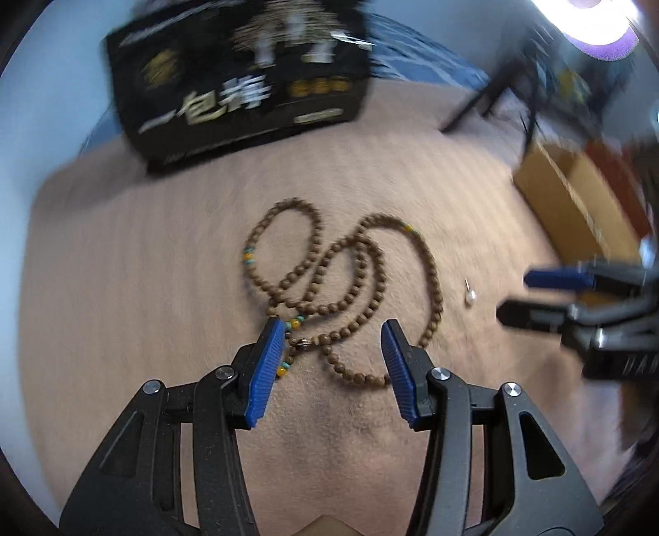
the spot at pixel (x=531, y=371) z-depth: 0.137 m.
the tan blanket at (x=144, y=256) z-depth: 0.158 m.
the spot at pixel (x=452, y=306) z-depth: 0.159 m.
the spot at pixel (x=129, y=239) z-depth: 0.162 m.
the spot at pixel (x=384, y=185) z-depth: 0.203 m.
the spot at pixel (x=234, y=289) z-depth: 0.154 m.
